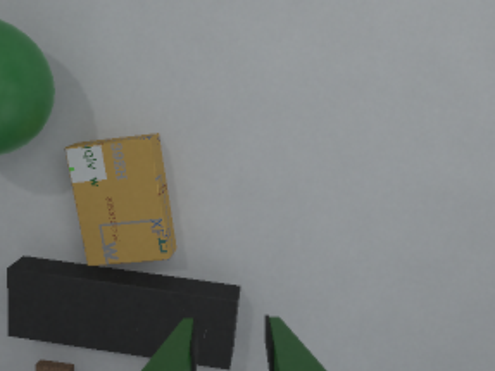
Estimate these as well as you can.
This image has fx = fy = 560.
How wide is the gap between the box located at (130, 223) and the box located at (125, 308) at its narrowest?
7 millimeters
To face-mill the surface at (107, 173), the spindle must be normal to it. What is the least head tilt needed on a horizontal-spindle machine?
90 degrees
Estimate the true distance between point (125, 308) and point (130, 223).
48 millimeters
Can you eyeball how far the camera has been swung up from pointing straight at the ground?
14 degrees
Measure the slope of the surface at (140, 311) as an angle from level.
0 degrees
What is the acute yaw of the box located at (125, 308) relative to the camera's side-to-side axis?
6 degrees
